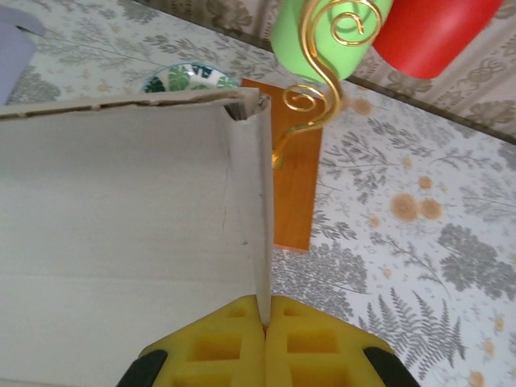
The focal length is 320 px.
(1) Were the orange block at <294, 185> moved across to the gripper's other side, would it appear left of the gripper in the image?
Solution: yes
(2) From the wrist camera's view, if the gripper slides left, is it moving toward or away from the orange block at <294, 185>?
Solution: away from
